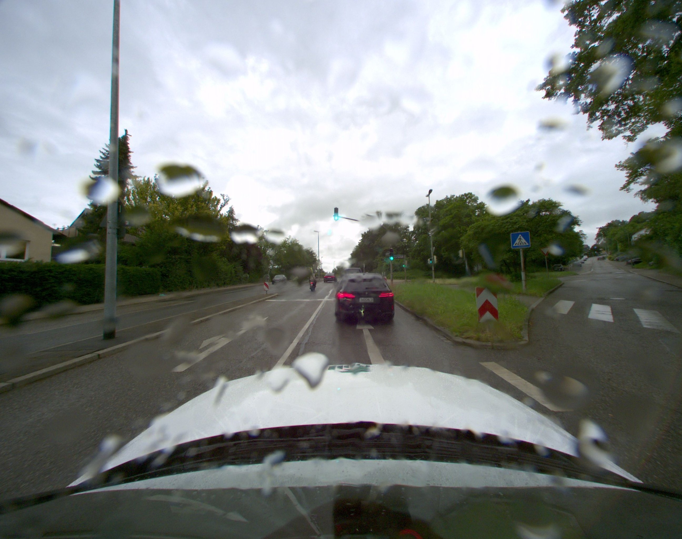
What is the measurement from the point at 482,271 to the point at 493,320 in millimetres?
49307

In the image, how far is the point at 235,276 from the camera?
112 ft

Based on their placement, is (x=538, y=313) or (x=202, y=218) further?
(x=202, y=218)

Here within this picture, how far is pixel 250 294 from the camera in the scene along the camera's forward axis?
17.0 metres

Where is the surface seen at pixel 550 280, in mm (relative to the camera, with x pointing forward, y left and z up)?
(17275, -13828, -869)

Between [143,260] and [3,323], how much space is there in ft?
37.2

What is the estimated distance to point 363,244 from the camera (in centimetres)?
6864

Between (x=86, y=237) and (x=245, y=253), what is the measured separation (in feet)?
57.6

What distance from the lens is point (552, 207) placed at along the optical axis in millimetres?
15480

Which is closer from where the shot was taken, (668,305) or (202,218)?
(668,305)

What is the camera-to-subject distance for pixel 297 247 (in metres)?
79.2

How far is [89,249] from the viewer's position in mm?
22326

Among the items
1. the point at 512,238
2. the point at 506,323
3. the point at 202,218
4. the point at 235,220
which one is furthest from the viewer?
the point at 235,220

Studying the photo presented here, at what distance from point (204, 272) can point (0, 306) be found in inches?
647

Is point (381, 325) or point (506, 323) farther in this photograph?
point (381, 325)

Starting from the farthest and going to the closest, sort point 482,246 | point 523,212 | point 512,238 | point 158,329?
point 482,246, point 523,212, point 512,238, point 158,329

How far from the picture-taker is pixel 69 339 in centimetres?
665

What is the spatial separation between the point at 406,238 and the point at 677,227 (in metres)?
41.8

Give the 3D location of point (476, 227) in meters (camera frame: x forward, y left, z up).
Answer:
(17.25, -8.83, 2.68)

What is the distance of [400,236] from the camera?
5698 cm

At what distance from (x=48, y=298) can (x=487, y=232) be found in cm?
2387

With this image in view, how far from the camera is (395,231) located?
57702 mm

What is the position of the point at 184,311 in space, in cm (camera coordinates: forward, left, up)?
(1114, 703, -187)
